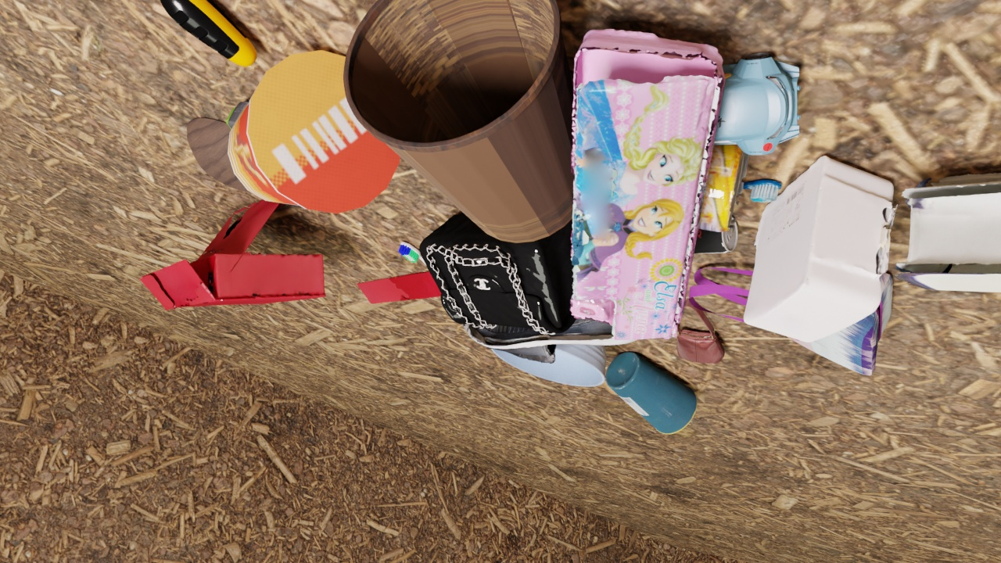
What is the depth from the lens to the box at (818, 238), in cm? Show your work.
Opposite edges: (839, 161), (803, 341)
Actual size across the line of sight ≈ 13.0 cm
Apparent size = √((839 − 803)² + (341 − 161)²) = 184 px
Focal length ≈ 720 px
Depth = focal length × actual size ÷ apparent size = 720 × 13.0 ÷ 184 = 50.9 cm
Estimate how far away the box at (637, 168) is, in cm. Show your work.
Opposite edges: (649, 33), (636, 340)
Actual size across the line of sight ≈ 20.0 cm
Apparent size = √((649 − 636)² + (340 − 33)²) = 307 px
Depth = focal length × actual size ÷ apparent size = 720 × 20.0 ÷ 307 = 46.9 cm
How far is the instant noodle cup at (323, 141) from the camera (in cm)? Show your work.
Opposite edges: (228, 156), (399, 156)
Actual size across the line of sight ≈ 14.5 cm
Apparent size = 399 − 228 = 171 px
Depth = focal length × actual size ÷ apparent size = 720 × 14.5 ÷ 171 = 61.1 cm
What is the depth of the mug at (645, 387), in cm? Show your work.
Opposite edges: (614, 357), (689, 421)
Actual size across the line of sight ≈ 13.8 cm
Apparent size = √((689 − 614)² + (421 − 357)²) = 99 px
Depth = focal length × actual size ÷ apparent size = 720 × 13.8 ÷ 99 = 100.4 cm
